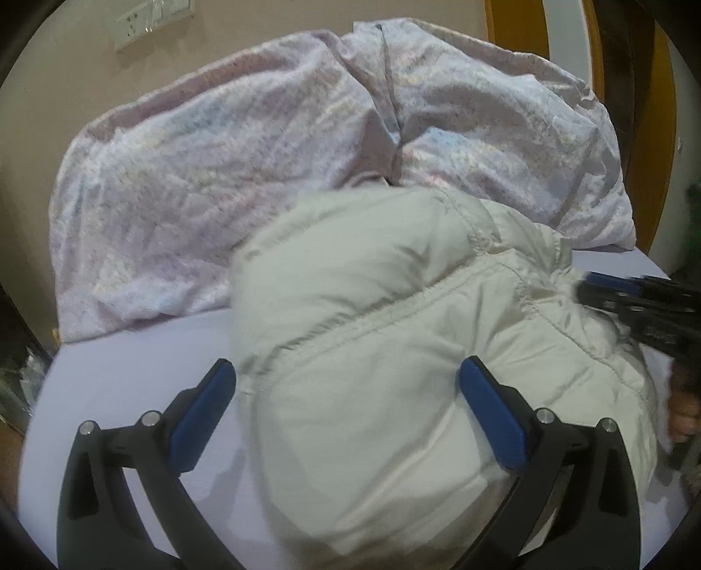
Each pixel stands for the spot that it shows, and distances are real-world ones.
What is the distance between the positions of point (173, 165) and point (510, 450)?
1.146ft

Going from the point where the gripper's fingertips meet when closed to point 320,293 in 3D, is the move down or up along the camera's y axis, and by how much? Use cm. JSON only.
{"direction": "up", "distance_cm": 3.1}

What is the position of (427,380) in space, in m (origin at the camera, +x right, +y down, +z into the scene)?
(0.032, 0.039, 0.105)

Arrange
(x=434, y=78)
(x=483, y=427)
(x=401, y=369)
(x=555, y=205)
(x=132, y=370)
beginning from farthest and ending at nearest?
(x=555, y=205)
(x=434, y=78)
(x=132, y=370)
(x=401, y=369)
(x=483, y=427)

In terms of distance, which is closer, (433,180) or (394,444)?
(394,444)

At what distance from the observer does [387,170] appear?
0.32m

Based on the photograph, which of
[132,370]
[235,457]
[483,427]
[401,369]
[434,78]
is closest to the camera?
[483,427]

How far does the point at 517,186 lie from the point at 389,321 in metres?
0.31

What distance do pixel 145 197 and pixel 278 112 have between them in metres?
0.18

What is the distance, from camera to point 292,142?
0.861 ft

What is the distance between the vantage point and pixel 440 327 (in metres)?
0.12

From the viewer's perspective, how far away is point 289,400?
101 mm

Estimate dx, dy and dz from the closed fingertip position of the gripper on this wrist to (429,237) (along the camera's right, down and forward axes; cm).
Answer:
(4.2, -6.0, 0.6)

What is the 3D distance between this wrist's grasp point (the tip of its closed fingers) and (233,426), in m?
0.13

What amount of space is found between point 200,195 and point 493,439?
311mm

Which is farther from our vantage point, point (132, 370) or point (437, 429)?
point (132, 370)

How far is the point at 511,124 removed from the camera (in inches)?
10.58

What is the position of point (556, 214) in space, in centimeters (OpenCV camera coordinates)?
(31.1, -10.9, 30.9)

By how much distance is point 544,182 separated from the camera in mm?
295

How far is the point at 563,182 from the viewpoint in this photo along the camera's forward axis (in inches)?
11.25

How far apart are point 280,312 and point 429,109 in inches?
12.38

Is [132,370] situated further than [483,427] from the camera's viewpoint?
Yes

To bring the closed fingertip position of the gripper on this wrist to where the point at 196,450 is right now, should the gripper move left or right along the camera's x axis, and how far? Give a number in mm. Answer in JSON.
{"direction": "left", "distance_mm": 51}

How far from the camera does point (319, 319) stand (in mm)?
114

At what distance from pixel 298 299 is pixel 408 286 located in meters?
0.05

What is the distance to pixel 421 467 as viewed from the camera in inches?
3.37

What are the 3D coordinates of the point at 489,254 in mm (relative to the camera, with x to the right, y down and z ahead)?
(79, -18, 138)
